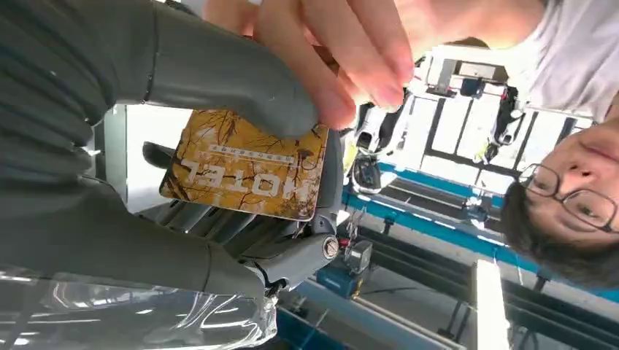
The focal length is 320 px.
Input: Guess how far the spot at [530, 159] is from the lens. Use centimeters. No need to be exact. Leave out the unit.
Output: 665
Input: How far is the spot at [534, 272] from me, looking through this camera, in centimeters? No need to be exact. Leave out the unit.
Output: 373
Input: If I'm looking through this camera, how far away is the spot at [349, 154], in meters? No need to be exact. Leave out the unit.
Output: 1.94
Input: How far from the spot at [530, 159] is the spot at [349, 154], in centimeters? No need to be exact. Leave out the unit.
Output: 647
